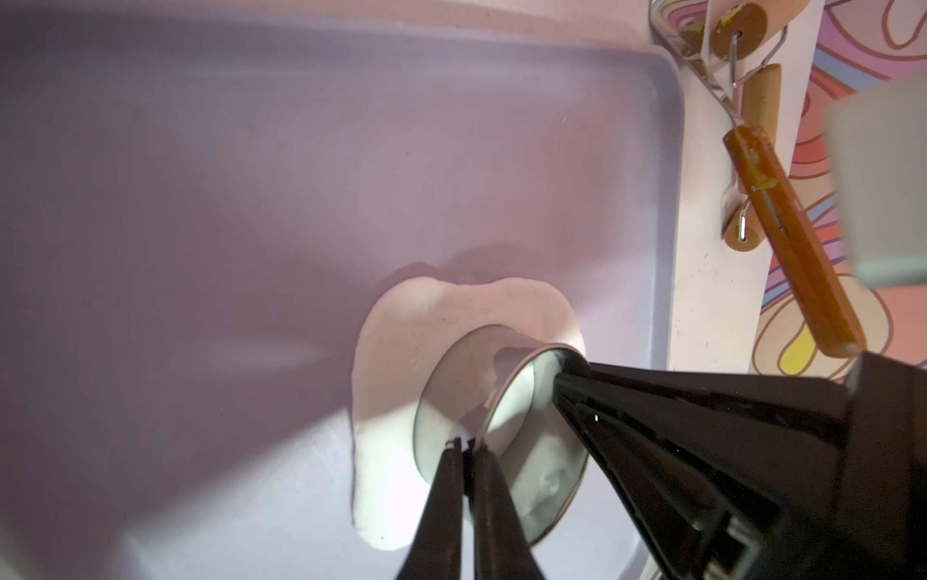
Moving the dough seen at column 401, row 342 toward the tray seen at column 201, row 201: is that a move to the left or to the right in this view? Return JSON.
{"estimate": "left"}
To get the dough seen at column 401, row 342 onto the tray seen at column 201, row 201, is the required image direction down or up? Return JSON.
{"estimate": "up"}
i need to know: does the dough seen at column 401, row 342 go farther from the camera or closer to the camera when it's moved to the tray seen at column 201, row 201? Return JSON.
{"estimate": "closer"}
